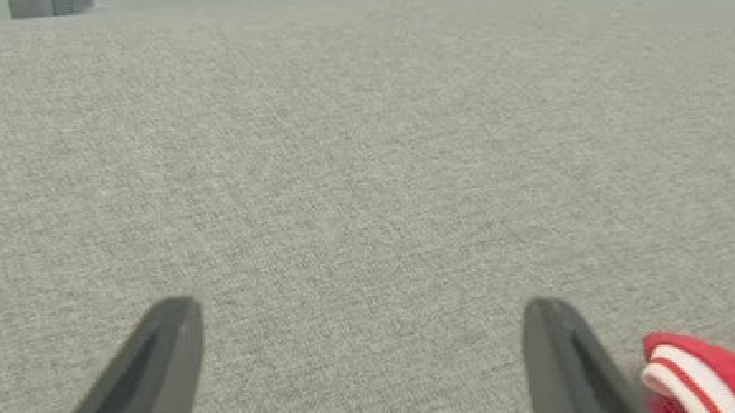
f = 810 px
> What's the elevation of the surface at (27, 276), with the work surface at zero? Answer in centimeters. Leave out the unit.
0.0
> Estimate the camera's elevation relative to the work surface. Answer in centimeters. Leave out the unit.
15.3
